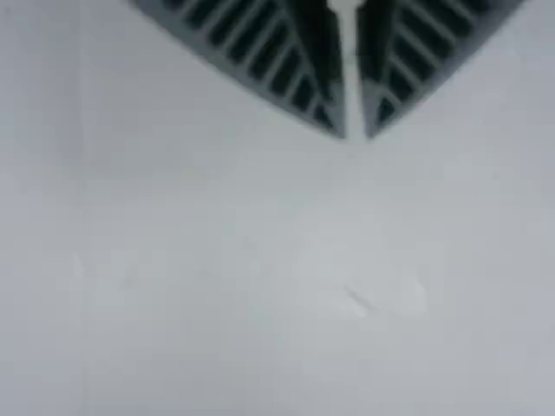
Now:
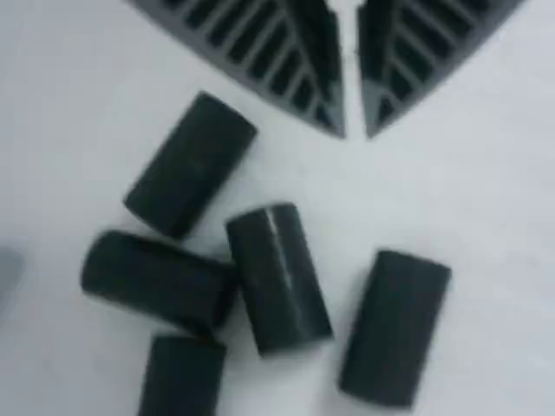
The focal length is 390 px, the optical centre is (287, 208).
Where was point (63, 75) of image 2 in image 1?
out of view
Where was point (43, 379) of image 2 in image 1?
out of view
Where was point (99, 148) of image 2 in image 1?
out of view
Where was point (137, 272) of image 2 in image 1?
out of view
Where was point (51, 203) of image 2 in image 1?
out of view
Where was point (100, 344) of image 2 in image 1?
out of view
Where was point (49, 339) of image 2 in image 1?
out of view
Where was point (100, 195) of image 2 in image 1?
out of view
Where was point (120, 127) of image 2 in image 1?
out of view
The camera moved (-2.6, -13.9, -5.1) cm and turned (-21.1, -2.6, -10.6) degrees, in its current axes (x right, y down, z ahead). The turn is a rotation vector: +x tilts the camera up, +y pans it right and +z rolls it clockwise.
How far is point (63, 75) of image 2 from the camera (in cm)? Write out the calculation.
Match in image 1: out of view, so can't triangulate
Depth by eye ≈ 19.2 cm
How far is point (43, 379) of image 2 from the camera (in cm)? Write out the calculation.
Match in image 1: out of view, so can't triangulate
Depth by eye ≈ 20.4 cm
